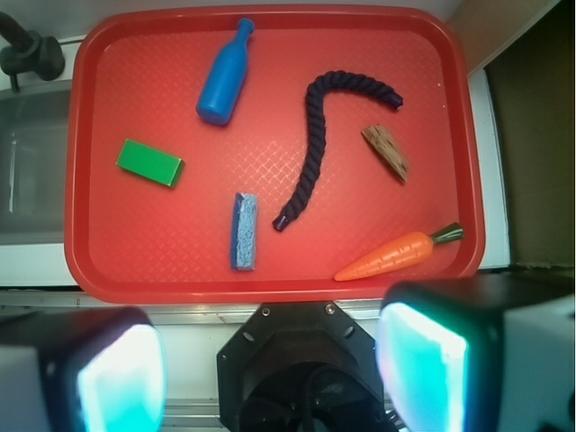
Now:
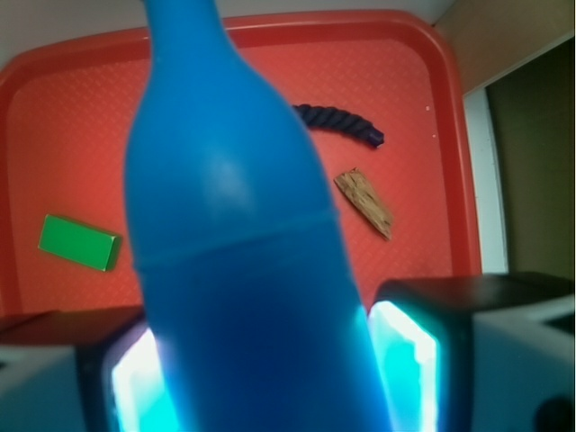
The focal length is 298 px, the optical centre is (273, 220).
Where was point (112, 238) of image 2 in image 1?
[179, 159]
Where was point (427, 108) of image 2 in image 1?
[439, 84]
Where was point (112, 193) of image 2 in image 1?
[180, 129]
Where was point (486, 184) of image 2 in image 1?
[487, 150]
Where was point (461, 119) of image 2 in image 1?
[465, 92]
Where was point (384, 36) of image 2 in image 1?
[405, 28]
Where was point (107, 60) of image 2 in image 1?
[187, 29]
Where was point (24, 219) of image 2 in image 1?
[103, 144]
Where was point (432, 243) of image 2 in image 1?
[441, 191]
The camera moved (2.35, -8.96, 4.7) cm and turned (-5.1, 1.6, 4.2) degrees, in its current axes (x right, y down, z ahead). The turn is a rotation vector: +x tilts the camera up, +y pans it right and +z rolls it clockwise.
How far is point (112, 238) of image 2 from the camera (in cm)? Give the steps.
Same point in image 1: (179, 159)
Lens distortion: small
Without the rotation = (179, 159) rotated by (5.1, -1.6, -4.2) degrees = (162, 138)
Shift in y = 138 - 238 = -100 px
Pixels from centre = 138 - 220 = -82 px
Depth = (focal length × move down - pixels from centre × move ahead) / shift = (298 × (-8.96) - (-82) × 4.7) / (-100) = (-2670.08 - (-385.4)) / (-100) = -2284.68 / (-100) = 22.8 cm
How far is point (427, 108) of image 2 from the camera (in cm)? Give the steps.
Same point in image 1: (439, 84)
Lens distortion: too large to triangulate
Depth ≈ 25.6 cm
